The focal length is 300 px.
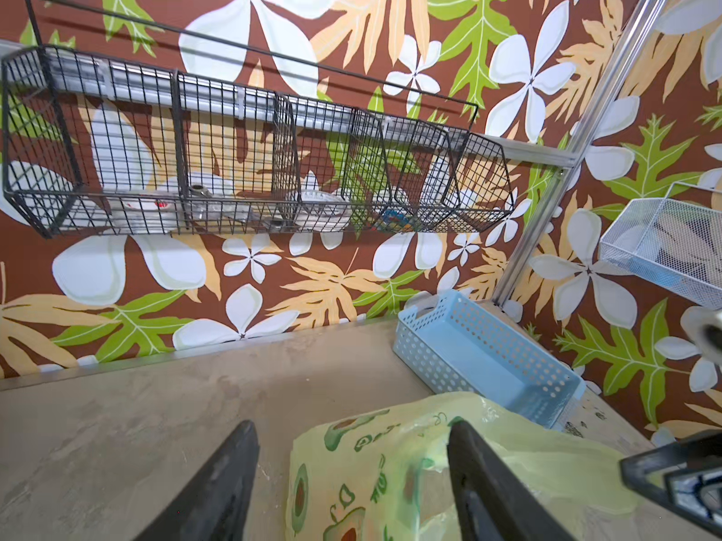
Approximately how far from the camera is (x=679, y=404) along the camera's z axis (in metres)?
0.603

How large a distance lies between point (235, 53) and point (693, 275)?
0.827 metres

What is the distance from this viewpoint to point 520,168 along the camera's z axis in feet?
2.270

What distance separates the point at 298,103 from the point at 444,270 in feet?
1.700

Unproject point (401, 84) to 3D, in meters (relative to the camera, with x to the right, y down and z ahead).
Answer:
(0.062, -0.270, 0.468)

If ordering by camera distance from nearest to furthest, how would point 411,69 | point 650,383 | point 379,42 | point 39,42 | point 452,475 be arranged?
1. point 452,475
2. point 39,42
3. point 379,42
4. point 411,69
5. point 650,383

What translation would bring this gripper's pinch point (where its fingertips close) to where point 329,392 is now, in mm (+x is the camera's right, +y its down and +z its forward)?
(-52, 146, 422)

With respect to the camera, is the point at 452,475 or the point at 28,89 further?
the point at 28,89

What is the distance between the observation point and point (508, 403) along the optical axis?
58.3 cm

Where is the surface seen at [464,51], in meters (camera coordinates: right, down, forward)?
(0.166, -0.329, 0.487)

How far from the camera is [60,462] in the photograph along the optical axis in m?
0.357

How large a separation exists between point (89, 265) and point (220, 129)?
25.6 cm

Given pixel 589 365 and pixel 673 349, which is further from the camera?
pixel 589 365

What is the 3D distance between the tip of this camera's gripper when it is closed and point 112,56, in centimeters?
39.5

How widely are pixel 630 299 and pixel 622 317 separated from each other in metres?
0.042

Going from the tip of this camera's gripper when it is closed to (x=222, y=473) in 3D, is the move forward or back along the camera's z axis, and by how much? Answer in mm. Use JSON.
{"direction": "back", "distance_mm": 24}

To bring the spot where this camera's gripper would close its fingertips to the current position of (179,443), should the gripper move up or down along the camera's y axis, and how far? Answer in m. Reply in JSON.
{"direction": "down", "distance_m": 0.168}

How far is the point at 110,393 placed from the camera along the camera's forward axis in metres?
0.434

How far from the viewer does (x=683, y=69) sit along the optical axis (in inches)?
22.39

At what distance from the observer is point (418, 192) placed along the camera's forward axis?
58.8 cm

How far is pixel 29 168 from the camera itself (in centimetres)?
33.3

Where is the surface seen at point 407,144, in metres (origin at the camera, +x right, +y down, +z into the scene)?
(0.078, -0.200, 0.514)

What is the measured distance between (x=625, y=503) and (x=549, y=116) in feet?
2.138

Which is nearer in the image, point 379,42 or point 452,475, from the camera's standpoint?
point 452,475

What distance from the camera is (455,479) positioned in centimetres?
9.1

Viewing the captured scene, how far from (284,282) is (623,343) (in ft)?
2.414

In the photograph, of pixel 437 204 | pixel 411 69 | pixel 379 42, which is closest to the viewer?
pixel 379 42
